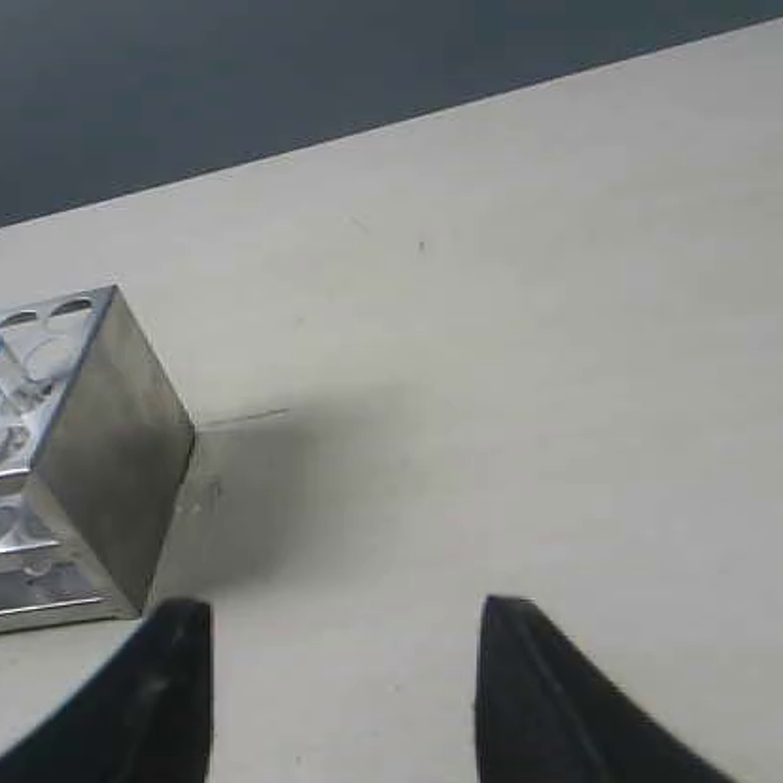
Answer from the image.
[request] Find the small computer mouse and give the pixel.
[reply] small computer mouse not visible
[request] Find the rack and give the pixel.
[reply] (101, 456)
